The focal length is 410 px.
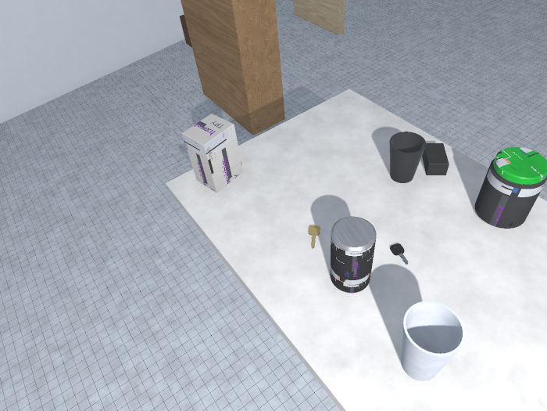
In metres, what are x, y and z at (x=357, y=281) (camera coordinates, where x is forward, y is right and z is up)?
(0.653, 0.131, -0.119)

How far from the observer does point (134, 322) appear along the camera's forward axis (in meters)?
1.740

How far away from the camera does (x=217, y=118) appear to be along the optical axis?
0.828 meters

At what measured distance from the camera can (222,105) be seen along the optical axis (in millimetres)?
2706

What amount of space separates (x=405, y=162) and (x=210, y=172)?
14.90 inches

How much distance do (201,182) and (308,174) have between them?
22.9 cm

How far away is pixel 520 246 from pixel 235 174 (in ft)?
1.801

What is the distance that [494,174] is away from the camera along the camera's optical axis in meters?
0.688

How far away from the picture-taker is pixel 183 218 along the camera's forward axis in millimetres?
2121

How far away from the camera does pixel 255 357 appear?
62.79 inches

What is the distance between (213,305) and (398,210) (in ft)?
3.823

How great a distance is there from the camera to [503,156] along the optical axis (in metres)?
0.689

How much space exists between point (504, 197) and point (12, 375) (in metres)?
1.831

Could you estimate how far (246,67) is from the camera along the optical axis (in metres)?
2.211

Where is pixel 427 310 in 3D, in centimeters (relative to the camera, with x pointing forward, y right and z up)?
(54.9, 20.2, -13.7)

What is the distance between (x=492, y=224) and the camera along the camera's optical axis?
0.739 metres

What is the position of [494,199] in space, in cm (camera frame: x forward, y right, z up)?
(70.6, 37.3, 1.1)

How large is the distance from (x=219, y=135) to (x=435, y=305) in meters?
0.482

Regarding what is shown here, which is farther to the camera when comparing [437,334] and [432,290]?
[432,290]
